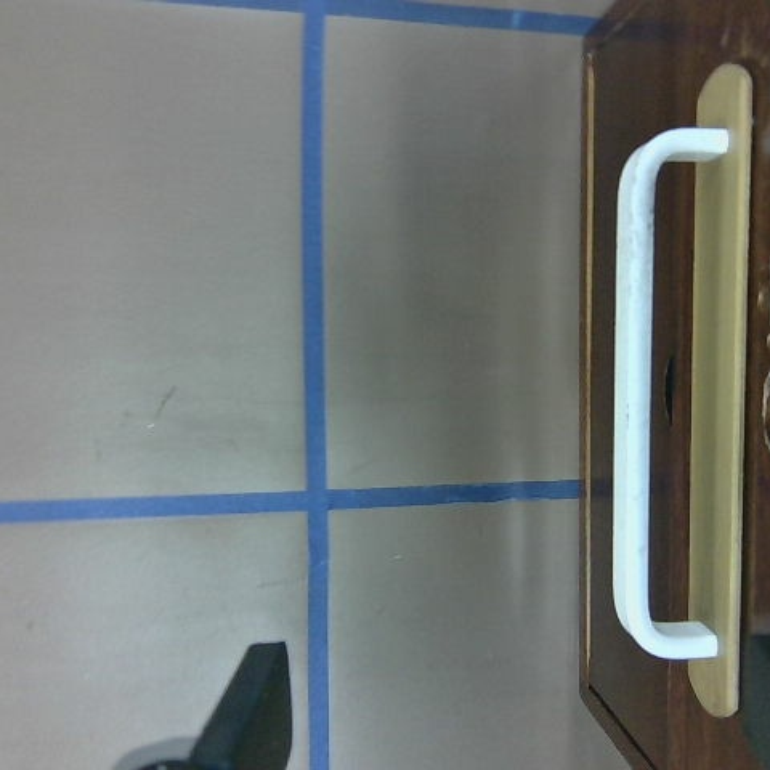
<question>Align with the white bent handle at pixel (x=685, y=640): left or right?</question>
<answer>right</answer>
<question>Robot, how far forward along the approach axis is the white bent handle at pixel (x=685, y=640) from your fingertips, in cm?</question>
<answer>7.2</answer>
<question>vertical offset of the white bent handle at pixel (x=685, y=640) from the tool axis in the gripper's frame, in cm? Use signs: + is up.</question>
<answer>-3.1</answer>
